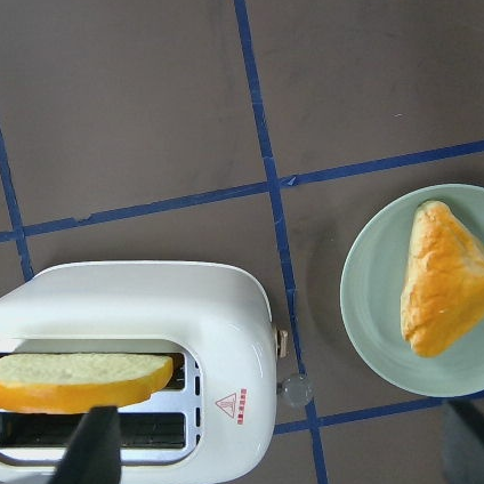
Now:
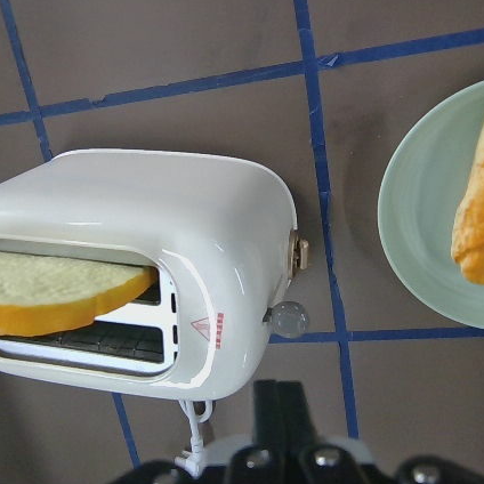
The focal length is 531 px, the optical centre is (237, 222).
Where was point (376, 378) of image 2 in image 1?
[346, 461]
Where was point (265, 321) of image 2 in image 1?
[277, 394]
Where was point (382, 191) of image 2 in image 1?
[343, 283]
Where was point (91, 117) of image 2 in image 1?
[76, 234]
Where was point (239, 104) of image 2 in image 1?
[214, 218]
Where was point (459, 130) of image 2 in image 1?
[394, 232]
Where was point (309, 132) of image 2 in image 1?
[275, 239]
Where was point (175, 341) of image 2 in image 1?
[197, 424]
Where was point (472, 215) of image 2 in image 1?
[416, 297]
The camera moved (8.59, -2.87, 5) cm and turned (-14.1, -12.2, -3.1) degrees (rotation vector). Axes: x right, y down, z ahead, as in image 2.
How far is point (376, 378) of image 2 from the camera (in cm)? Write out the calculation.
In image 1: (346, 461)
Lens distortion: small
Corrected for the turn = (346, 461) rotated by (14.1, 12.2, 3.1) degrees = (448, 335)
Disparity in x = 448 - 376 = 72 px
Pixels from centre = 448 - 237 = 211 px
Depth = (focal length * move right - pixels from centre * move ahead) / disparity = (531 * 8.59 - 211 * 5) / 72 = (4561.29 - 1055) / 72 = 3506.29 / 72 = 48.7 cm
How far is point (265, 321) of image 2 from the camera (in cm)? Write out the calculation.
In image 1: (277, 394)
Lens distortion: small
Corrected for the turn = (277, 394) rotated by (14.1, 12.2, 3.1) degrees = (384, 266)
Disparity in x = 384 - 265 = 119 px
Pixels from centre = 384 - 237 = 147 px
Depth = (focal length * move right - pixels from centre * move ahead) / disparity = (531 * 8.59 - 147 * 5) / 119 = (4561.29 - 735) / 119 = 3826.29 / 119 = 32.2 cm
